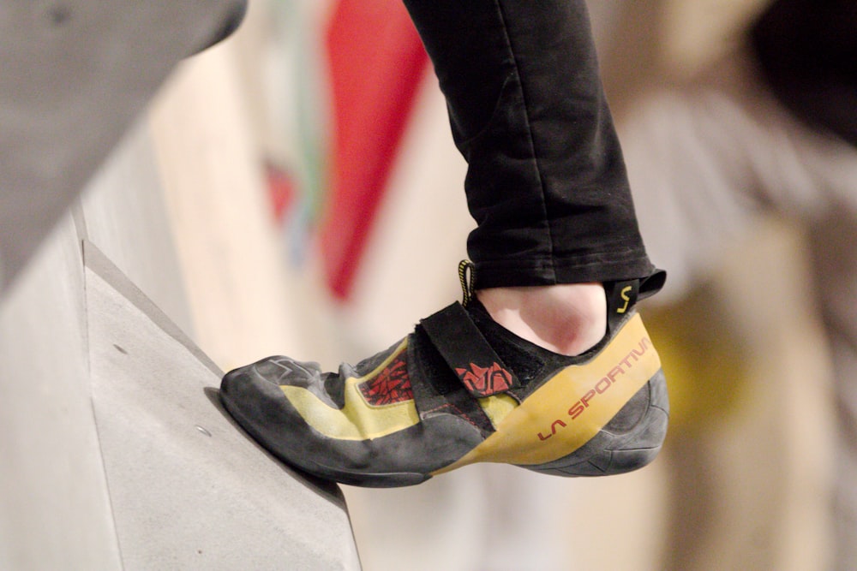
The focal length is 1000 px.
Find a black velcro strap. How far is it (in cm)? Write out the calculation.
Location: (468, 352)
Edge pixels: (435, 313), (502, 392)
Span in pixels = √((502 - 435)² + (392 - 313)²) = 104 px
True span ≈ 5.8 cm
Depth = focal length · true span / span in pixels = 1000 · 5.8 / 104 = 55.8 cm
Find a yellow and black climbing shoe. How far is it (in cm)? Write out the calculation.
Location: (464, 403)
Edge pixels: (234, 417), (666, 389)
Span in pixels = √((666 - 234)² + (417 - 389)²) = 433 px
True span ≈ 24.5 cm
Depth = focal length · true span / span in pixels = 1000 · 24.5 / 433 = 56.6 cm
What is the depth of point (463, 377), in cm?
55.5
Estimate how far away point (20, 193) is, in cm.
36.3
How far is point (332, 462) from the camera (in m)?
0.56
